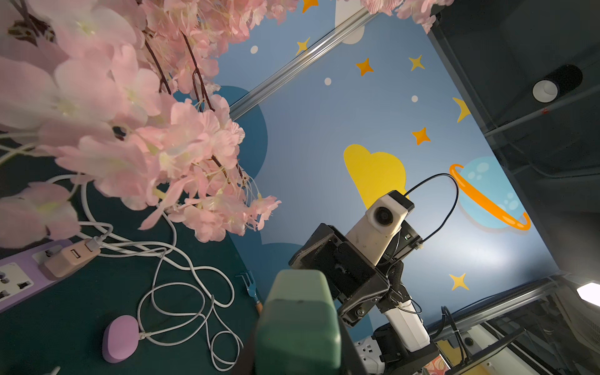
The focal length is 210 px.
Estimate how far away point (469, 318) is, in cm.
68.9
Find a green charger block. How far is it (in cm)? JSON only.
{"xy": [307, 331], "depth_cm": 7.1}
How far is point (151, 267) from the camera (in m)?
0.436
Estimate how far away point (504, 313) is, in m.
0.681
